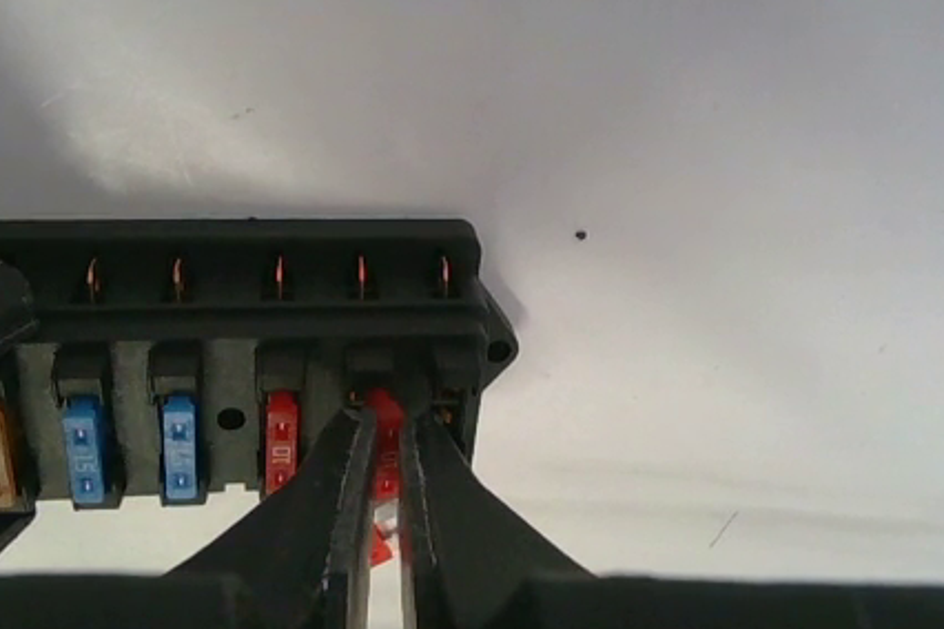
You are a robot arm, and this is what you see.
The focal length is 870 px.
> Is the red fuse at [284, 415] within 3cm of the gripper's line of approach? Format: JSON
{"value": true}
